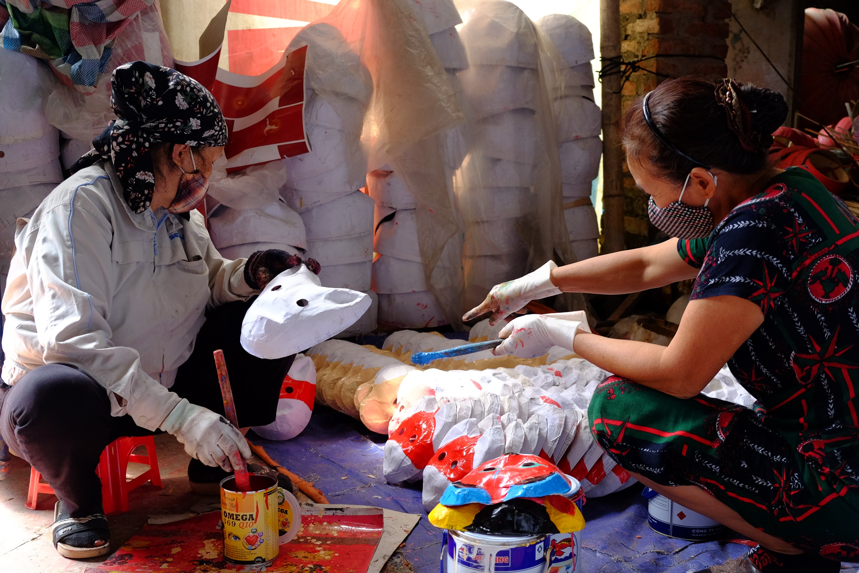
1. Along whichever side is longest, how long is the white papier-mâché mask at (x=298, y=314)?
Around 0.23 m, longest side.
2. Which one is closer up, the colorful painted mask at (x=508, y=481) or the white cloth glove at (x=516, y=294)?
It's the colorful painted mask.
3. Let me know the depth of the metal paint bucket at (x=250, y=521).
Depth: 1.70 m.
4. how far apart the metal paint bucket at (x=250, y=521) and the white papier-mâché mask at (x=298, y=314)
roughly 0.35 m
